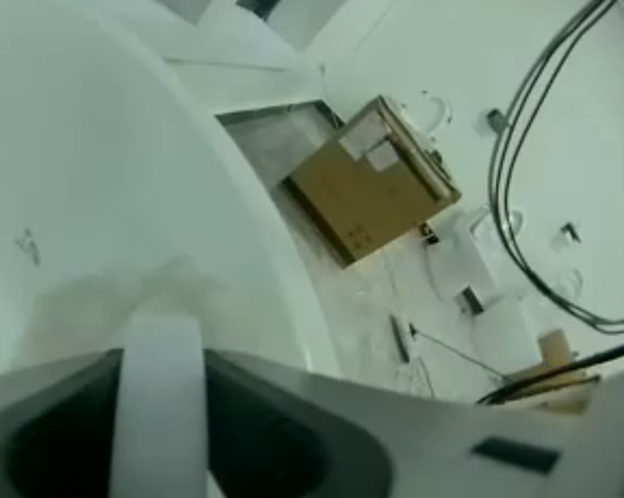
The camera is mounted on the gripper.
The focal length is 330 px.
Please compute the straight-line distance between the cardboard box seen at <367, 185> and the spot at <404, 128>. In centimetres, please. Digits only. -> 24.0
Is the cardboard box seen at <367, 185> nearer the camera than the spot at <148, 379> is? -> Nope
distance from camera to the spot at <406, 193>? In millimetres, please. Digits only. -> 1265
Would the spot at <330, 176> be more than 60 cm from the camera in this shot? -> Yep
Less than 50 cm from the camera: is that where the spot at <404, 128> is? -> Nope
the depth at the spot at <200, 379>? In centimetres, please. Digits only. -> 10.1
